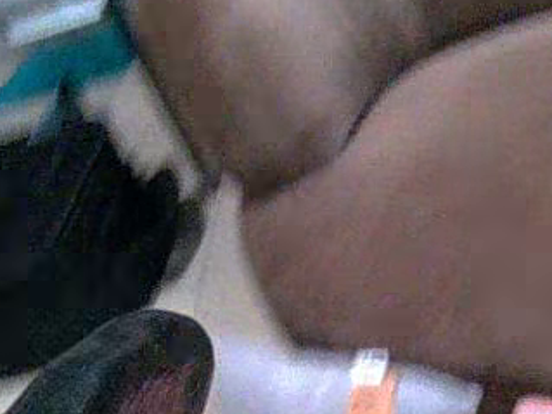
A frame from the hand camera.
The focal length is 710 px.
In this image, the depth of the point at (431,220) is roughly 63.6 cm.
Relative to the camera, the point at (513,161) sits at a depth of 64.0 cm.
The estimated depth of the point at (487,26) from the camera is 90.4 cm.
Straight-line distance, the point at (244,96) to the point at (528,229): 31.2 cm.
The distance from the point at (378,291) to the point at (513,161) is 17.3 cm.
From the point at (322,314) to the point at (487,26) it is 46.9 cm.
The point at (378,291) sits 62.3 cm from the camera.
